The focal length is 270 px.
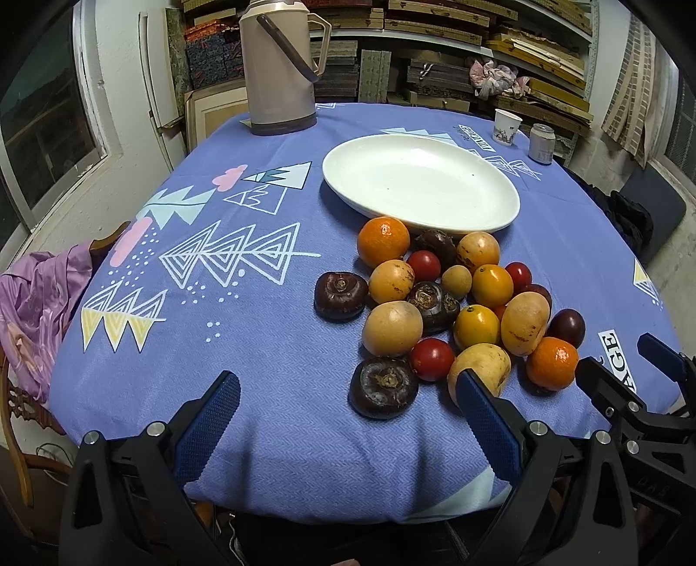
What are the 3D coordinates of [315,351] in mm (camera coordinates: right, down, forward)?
(-25, 40, 195)

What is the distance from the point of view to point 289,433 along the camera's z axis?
0.155m

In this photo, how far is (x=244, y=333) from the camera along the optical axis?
203mm

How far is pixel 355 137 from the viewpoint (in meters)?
0.461

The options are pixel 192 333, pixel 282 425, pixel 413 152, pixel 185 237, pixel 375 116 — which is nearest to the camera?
pixel 282 425

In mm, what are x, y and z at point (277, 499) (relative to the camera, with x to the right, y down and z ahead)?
(-45, 127, 129)

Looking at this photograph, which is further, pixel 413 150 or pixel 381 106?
pixel 381 106

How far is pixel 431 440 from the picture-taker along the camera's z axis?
15.0cm

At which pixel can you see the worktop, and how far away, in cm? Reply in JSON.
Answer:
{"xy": [261, 340], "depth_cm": 20.0}

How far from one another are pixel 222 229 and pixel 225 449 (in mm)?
241

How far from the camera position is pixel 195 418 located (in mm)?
73

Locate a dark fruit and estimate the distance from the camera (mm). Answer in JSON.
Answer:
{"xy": [383, 385], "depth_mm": 159}

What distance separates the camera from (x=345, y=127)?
1.644ft

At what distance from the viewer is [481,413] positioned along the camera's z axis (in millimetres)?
85

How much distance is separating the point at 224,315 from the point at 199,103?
1.610 metres

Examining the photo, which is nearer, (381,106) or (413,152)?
(413,152)

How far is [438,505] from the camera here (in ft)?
0.406

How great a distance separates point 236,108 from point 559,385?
65.80 inches

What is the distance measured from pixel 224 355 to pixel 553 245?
399mm
